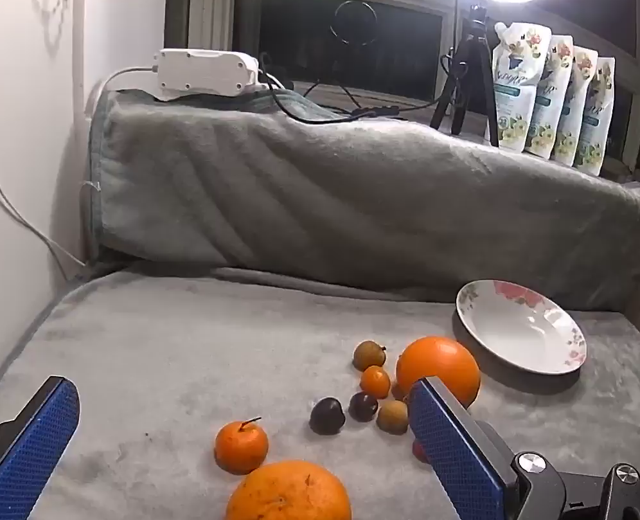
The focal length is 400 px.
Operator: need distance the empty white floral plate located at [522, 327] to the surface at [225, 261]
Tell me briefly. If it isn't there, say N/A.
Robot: roughly 0.377 m
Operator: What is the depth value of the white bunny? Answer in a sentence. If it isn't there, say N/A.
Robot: N/A
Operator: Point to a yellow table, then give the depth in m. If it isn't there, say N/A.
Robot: N/A
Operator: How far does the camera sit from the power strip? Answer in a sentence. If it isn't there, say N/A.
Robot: It's 0.401 m away.
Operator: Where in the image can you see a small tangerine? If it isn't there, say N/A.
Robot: [242, 446]
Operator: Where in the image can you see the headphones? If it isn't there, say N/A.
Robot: N/A
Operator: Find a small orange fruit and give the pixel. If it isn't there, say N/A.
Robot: [375, 382]
